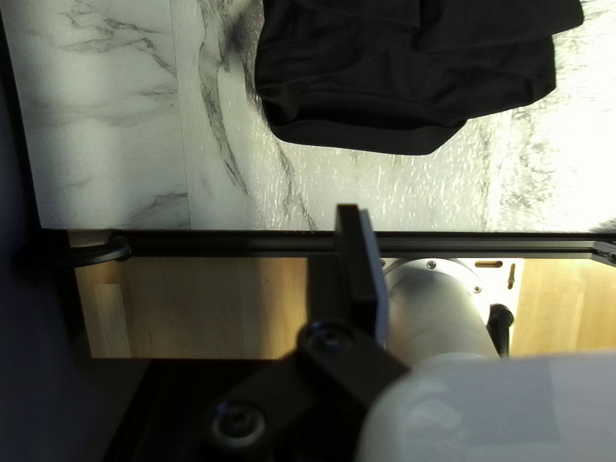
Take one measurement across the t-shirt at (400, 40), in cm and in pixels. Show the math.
Physical size: about 24.8 cm
Edge pixels: (259, 40), (551, 40)
Apparent size = 551 - 259 = 292 px
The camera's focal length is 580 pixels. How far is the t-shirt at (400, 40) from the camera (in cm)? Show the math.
Depth = focal length * physical size / apparent size = 580 * 24.8 / 292 = 49.3 cm
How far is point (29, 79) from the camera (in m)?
0.55
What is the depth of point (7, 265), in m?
0.58
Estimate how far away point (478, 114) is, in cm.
52.2
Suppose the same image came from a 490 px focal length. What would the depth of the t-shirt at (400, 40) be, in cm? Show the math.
Depth = focal length * physical size / apparent size = 490 * 24.8 / 292 = 41.6 cm
